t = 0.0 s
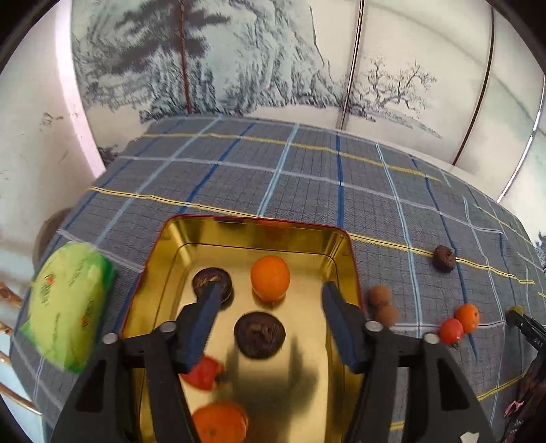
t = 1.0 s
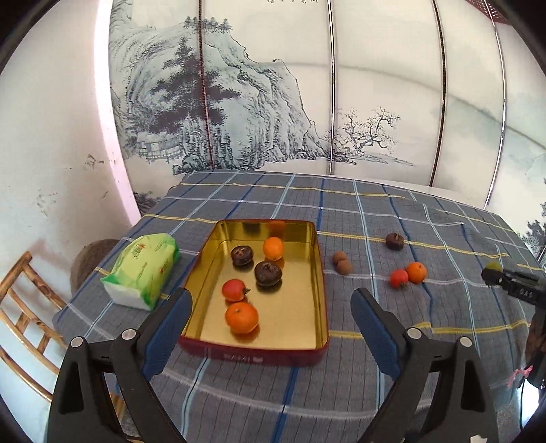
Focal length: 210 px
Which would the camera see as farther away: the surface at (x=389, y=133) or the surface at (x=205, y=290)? surface at (x=389, y=133)
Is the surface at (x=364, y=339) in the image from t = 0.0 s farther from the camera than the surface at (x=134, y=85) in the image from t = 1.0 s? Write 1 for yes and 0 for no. 0
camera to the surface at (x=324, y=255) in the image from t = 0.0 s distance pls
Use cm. 22.1
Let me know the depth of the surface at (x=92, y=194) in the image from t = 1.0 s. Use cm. 72.3
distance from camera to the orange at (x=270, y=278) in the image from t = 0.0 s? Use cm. 17.3
